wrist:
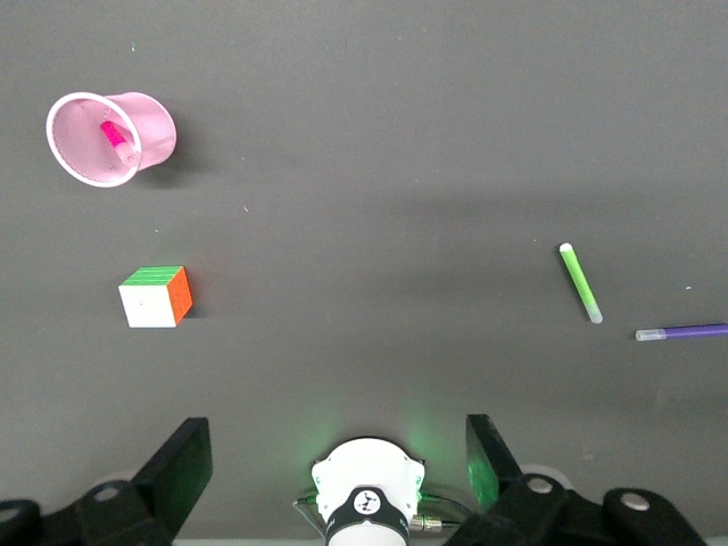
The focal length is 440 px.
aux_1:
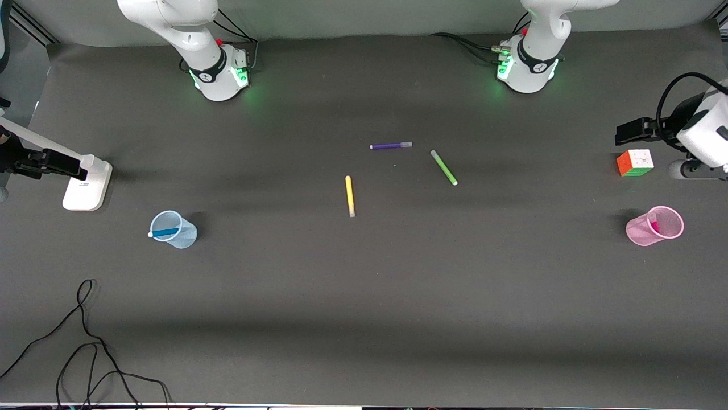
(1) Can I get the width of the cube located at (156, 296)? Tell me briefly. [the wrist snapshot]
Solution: Somewhere near 86 millimetres.
